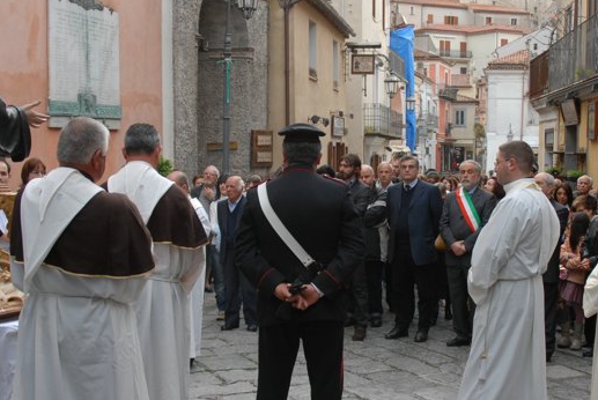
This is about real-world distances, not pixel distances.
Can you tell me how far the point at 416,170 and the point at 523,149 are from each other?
3.81 m

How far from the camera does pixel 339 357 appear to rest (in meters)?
4.56

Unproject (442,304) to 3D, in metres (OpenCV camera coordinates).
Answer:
(2.08, 1.52, 11.85)

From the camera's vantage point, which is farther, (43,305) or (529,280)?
(529,280)

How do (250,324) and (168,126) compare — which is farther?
(168,126)

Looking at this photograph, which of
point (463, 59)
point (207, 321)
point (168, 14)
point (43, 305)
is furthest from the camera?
point (463, 59)

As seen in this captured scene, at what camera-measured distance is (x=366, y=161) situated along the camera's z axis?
35.9 meters

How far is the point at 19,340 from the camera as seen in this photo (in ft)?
13.1

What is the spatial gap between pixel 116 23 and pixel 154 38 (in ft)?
4.21

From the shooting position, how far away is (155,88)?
14.0 m

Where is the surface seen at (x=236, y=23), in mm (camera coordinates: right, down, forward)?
(-1339, -3818, 18100)

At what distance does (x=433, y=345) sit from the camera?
28.4 feet

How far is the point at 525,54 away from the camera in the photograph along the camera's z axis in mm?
44870

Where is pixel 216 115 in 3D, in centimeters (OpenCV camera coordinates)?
(-173, -181, 1777)

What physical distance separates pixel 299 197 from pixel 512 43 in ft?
155

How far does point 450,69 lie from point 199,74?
5539 cm

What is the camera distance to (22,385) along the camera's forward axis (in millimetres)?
3964

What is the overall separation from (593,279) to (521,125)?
42.0m

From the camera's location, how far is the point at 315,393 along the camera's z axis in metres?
4.59

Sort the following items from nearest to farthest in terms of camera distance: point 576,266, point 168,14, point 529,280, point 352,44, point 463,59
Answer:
point 529,280 → point 576,266 → point 168,14 → point 352,44 → point 463,59

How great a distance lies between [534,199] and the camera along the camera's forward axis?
5276 mm

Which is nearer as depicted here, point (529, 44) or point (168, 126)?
point (168, 126)

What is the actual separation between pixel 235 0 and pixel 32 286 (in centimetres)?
1226
